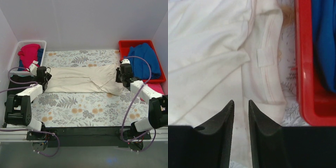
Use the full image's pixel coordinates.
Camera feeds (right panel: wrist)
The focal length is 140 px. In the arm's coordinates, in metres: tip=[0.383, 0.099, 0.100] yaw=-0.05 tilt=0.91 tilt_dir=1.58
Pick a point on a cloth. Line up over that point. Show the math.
Cloth: pixel (193, 69)
Going straight down, the gripper lands at: (245, 98)
Offset right in the picture ≈ -0.093 m
Offset up in the picture ≈ 0.050 m
Picture right, in the arm's axes = (cos(yaw), sin(yaw)) = (cos(-0.05), sin(-0.05)) = (0.999, -0.050)
Picture up, in the arm's axes = (-sin(yaw), cos(yaw)) = (0.050, 0.999)
Move = offset right · picture right + offset up · picture up = -0.093 · (0.999, -0.050) + 0.050 · (0.050, 0.999) = (-0.090, 0.055) m
Goal = tip + move = (0.383, 0.099) + (-0.090, 0.055) = (0.293, 0.154) m
Length of the move = √((-0.090)² + 0.055²) = 0.105 m
Lined up before the move (within 0.02 m)? 0.105 ≥ 0.02, so no
